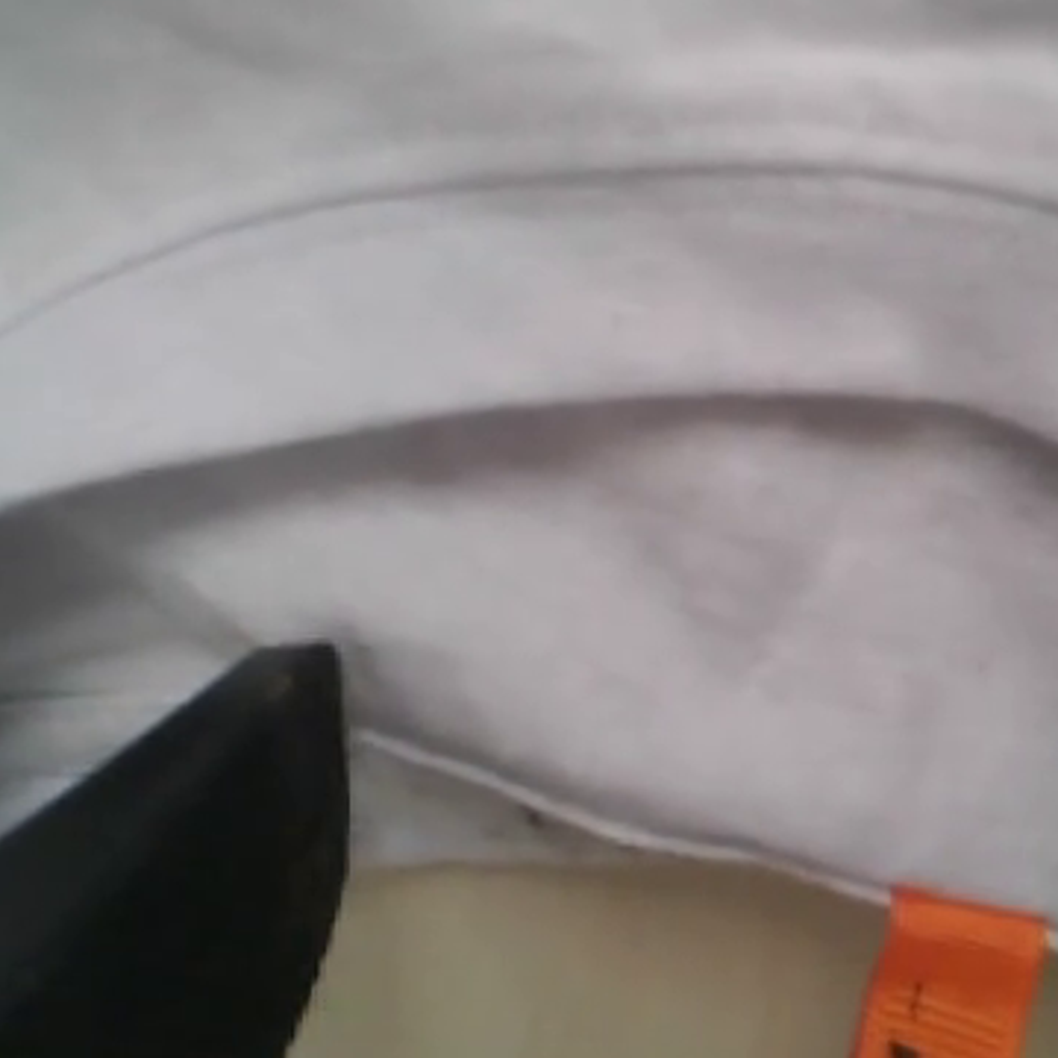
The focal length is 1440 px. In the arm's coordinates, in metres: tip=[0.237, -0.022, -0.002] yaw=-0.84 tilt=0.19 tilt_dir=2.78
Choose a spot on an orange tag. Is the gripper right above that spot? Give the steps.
Orange tag: at (941, 1024)
Going straight down, the gripper lands at: (763, 754)
Gap right in the picture ≈ 0.016 m
Gap up in the picture ≈ -0.015 m
Picture right, in the arm's axes = (cos(yaw), sin(yaw)) = (cos(-0.84), sin(-0.84)) = (0.667, -0.745)
Picture up, in the arm's axes = (-sin(yaw), cos(yaw)) = (0.745, 0.667)
Move = gap right × picture right + gap up × picture up = 0.016 × (0.667, -0.745) + (-0.015) × (0.745, 0.667) = (-0.001, -0.022) m
Target = tip + move = (0.237, -0.022) + (-0.001, -0.022) = (0.236, -0.044) m
Distance to move = √((-0.001)² + (-0.022)²) = 0.022 m
Lined up (within 0.02 m)? 0.022 ≥ 0.02, so no
